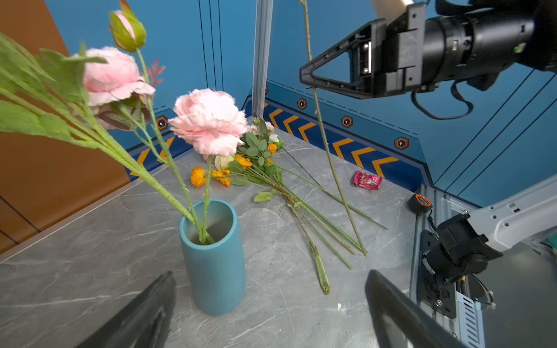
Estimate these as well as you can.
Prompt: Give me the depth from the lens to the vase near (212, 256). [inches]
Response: around 9.3 in

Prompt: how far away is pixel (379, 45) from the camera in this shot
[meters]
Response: around 0.192 m

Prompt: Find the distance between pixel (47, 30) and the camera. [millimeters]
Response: around 339 mm

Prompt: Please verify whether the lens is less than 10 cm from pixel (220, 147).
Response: no

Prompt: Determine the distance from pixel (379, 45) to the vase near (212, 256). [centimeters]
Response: around 27.9 cm

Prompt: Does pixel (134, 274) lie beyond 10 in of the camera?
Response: yes

